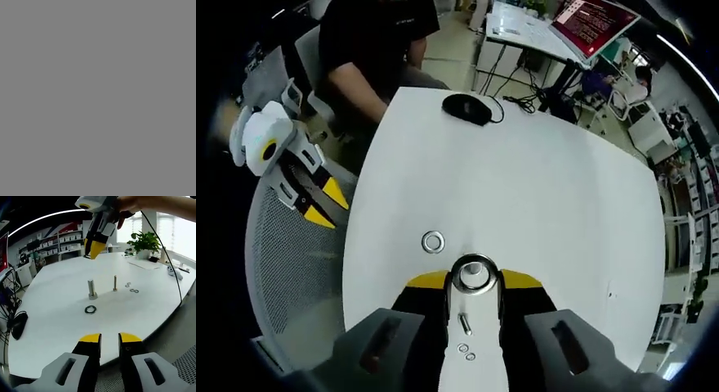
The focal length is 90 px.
> Work out how far the point at (146, 287) is from the camera's viewpoint. Report lengths in centimeters.
about 34.3 cm
> Is it the point at (172, 275) or the thick threaded stud at pixel (91, 289) that's closer to the camera?
the thick threaded stud at pixel (91, 289)
> Find the distance between the point at (50, 349) and the camera. Report lengths in centimeters.
about 15.6 cm
> If I drew a straight line from the thick threaded stud at pixel (91, 289) to the point at (172, 275), how long would it be (centimeters)?
about 59.6 cm
> Does the gap between the lens and the point at (121, 249) exceed 690 cm?
no
> For the log: distance between the point at (50, 349) and the point at (151, 254) (centimeters)?
about 122.5 cm
